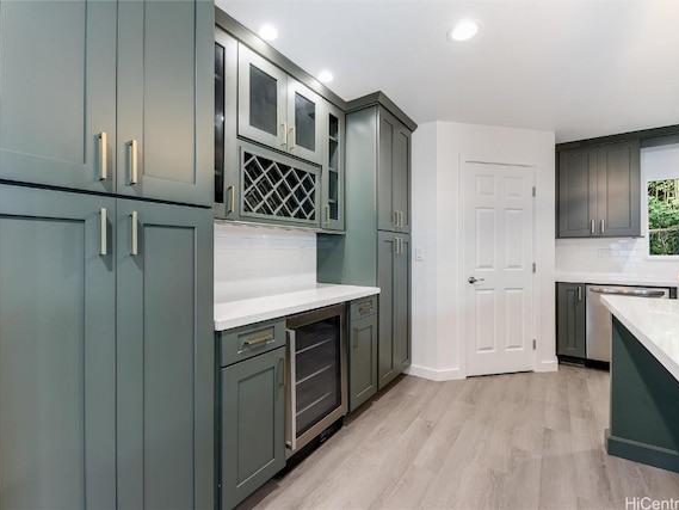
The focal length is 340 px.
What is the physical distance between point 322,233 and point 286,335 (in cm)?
132

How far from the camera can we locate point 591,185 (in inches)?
142

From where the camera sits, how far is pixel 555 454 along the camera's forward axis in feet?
6.44

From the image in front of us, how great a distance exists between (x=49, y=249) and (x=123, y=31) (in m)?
0.70

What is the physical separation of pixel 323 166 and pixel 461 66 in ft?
3.71

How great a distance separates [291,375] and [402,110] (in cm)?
238

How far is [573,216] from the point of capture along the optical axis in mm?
3712

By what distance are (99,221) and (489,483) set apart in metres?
2.09

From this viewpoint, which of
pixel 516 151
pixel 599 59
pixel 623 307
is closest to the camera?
pixel 623 307

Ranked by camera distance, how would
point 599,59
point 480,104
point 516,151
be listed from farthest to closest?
point 516,151
point 480,104
point 599,59

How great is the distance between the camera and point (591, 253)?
3881 millimetres

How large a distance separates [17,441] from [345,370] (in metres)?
1.63

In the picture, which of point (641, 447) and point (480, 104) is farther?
point (480, 104)

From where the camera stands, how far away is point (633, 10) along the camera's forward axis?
5.54ft

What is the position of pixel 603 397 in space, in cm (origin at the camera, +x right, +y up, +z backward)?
(216, -116, -274)

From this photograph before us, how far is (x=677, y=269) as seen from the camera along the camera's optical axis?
3506mm

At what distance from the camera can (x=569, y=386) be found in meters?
2.97

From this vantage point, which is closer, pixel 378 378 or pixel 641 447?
pixel 641 447

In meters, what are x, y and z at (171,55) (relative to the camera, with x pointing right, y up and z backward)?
(-0.59, 0.70, -1.19)

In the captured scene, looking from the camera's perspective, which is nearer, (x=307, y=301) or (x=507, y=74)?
(x=307, y=301)

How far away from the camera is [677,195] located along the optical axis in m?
3.55

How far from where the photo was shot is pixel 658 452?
182 centimetres

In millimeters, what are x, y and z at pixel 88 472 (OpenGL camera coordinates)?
(-732, -635, -984)
